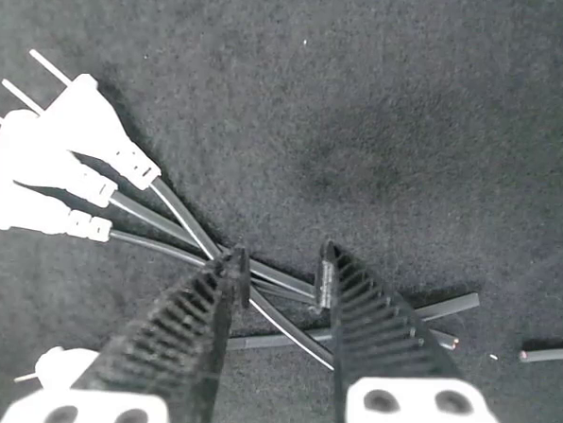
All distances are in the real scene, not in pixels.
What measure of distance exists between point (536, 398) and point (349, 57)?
14.5 centimetres

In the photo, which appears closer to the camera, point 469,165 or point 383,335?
point 383,335

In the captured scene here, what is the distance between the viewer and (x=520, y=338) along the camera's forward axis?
0.15 meters

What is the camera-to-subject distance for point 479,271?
14.9 centimetres

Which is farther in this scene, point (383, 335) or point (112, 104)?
point (112, 104)

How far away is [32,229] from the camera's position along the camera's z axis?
15.7cm

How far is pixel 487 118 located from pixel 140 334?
0.12m

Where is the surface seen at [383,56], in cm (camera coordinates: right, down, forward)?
(3.2, -4.8, 13.3)

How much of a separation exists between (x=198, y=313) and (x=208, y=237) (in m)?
0.05

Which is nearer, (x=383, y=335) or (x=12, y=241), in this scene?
(x=383, y=335)

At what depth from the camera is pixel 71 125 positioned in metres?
0.14

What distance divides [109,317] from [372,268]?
3.98 inches

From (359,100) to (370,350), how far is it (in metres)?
0.08

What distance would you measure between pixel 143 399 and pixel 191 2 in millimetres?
113

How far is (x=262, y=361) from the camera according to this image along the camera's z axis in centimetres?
16.4

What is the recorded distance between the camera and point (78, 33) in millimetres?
137

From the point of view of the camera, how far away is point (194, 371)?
0.09 metres

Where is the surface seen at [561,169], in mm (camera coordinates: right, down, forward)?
(92, -14, 138)

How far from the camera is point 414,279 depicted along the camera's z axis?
15.1 cm

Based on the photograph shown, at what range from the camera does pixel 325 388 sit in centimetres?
16.5

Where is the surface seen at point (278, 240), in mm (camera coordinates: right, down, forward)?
(-1, 10, 151)
